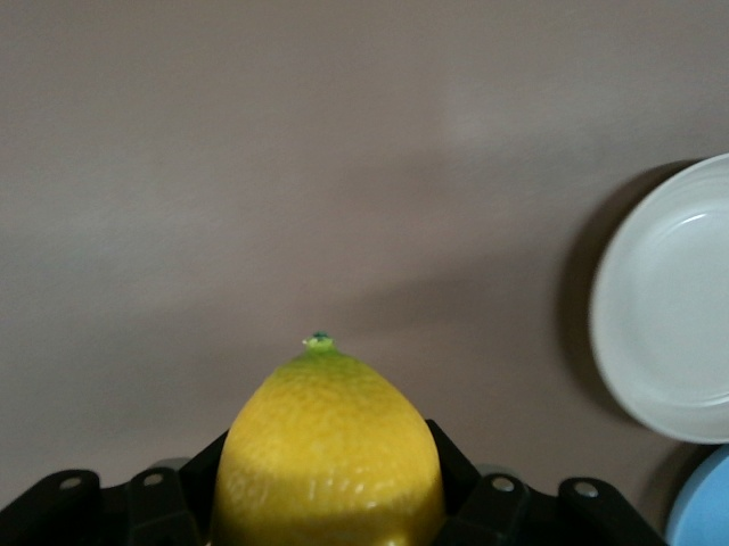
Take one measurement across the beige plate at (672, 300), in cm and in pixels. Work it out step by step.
Real size: about 16.6 cm
Opposite edges: (658, 187), (658, 432)
Size in pixels = 432 - 187 = 245 px
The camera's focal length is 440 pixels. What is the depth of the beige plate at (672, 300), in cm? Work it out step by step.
Distance from the camera = focal length * real size / size in pixels = 440 * 16.6 / 245 = 29.8 cm
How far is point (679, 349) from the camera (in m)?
0.30
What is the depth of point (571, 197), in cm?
29.1
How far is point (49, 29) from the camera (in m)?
0.26
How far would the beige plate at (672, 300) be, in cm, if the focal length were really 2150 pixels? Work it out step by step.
Distance from the camera = focal length * real size / size in pixels = 2150 * 16.6 / 245 = 145.7 cm
